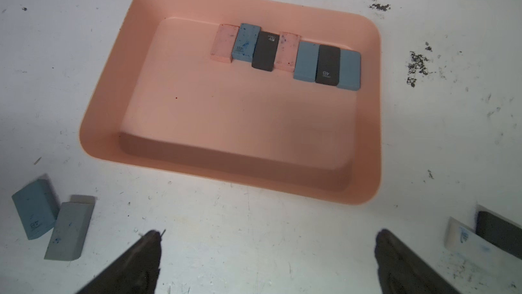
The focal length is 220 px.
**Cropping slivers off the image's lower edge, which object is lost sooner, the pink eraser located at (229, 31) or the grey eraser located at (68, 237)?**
the grey eraser

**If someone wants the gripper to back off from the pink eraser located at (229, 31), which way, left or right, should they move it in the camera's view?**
right

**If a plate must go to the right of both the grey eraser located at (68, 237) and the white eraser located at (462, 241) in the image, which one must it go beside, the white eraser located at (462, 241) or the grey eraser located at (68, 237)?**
the white eraser

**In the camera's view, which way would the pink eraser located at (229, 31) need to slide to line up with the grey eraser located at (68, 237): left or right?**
left

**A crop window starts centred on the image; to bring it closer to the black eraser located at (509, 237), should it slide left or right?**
right

